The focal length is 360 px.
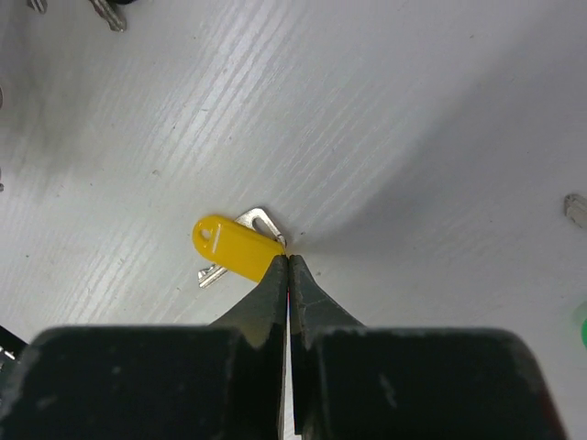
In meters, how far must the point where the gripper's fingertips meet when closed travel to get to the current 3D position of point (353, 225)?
0.031

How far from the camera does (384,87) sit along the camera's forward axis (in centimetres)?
12.9

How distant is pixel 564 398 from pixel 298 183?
0.155 m

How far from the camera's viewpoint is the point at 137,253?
17.6 centimetres

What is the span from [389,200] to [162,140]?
0.320 feet

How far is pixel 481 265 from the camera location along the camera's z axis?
14.6 cm

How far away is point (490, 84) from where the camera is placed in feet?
0.401

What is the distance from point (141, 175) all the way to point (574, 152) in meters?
0.170

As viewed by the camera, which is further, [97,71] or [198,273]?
[198,273]

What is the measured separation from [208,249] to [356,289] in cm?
6.9

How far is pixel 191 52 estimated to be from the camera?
5.36 inches

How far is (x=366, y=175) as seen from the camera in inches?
5.56

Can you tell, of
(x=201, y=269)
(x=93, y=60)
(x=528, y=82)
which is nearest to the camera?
(x=528, y=82)

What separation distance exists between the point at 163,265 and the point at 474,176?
0.143m

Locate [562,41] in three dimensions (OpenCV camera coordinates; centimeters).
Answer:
(8.7, -5.8, 11.4)

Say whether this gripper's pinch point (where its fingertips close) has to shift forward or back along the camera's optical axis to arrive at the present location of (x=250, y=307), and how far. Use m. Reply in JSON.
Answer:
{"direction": "back", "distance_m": 0.060}

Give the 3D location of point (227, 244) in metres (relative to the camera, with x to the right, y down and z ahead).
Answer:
(-0.029, 0.010, 0.159)

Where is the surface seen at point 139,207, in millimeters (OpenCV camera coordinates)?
(-71, -6, 166)

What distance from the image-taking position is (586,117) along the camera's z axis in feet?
0.395

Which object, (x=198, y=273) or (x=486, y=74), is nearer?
(x=486, y=74)

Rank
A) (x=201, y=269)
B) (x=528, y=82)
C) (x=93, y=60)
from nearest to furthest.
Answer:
(x=528, y=82), (x=93, y=60), (x=201, y=269)

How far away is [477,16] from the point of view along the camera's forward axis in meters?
0.116

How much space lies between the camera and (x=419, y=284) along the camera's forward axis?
0.154 m

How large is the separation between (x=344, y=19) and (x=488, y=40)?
0.048 metres

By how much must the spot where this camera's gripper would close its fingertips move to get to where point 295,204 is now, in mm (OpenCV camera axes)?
(3, -24, 2)

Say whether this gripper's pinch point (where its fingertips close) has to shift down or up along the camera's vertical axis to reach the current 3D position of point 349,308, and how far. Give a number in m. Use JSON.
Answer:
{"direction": "down", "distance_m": 0.023}
